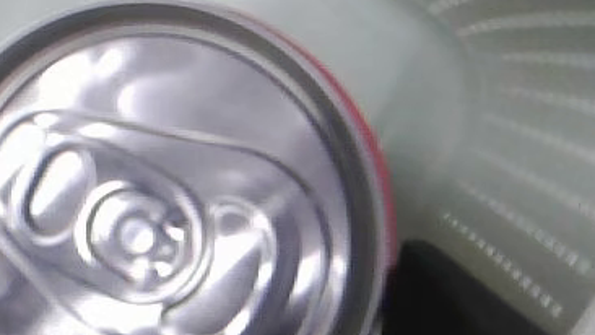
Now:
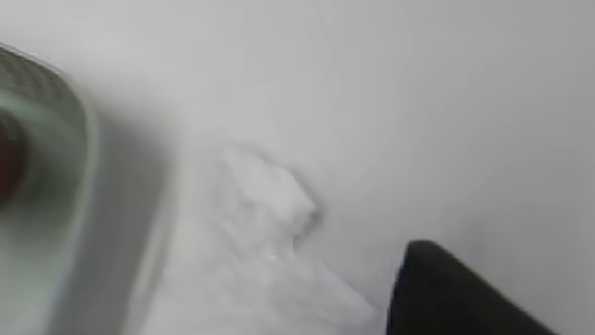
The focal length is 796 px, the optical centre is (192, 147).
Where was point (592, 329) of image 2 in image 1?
out of view
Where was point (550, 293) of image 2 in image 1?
out of view
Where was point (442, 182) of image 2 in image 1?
out of view
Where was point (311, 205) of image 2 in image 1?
out of view
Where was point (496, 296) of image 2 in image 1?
on the gripper
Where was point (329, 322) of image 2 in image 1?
out of view
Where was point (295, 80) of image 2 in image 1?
out of view
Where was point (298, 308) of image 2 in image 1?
out of view
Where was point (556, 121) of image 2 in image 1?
out of view
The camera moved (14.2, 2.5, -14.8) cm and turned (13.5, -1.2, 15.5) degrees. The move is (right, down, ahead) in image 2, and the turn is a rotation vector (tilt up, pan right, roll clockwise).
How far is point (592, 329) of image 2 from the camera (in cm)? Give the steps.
Match in image 1: out of view, so can't triangulate
Estimated depth ≈ 34.4 cm
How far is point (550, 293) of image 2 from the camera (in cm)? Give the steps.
Match in image 1: out of view, so can't triangulate
Estimated depth ≈ 34.6 cm
